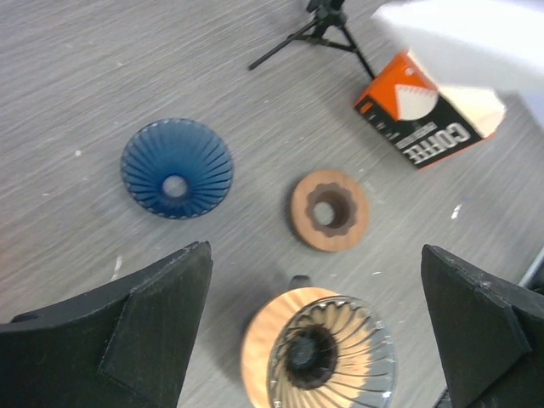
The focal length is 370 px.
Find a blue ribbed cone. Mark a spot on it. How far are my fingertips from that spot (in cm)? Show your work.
Where the fingertips would meet: at (314, 250), depth ~ 14.9 cm
Blue ribbed cone: at (177, 150), depth ~ 36.5 cm
Forward = object depth - fingertip depth = 36.5 - 14.9 = 21.6 cm
Right of the fingertips ~ -14.1 cm
Down from the fingertips ~ -7.3 cm
Total distance = sqrt(forward**2 + right**2 + down**2) = sqrt(21.6**2 + (-14.1)**2 + (-7.3)**2) = 26.8 cm
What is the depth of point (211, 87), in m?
0.441
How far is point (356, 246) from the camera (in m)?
0.471
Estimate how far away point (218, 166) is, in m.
0.361
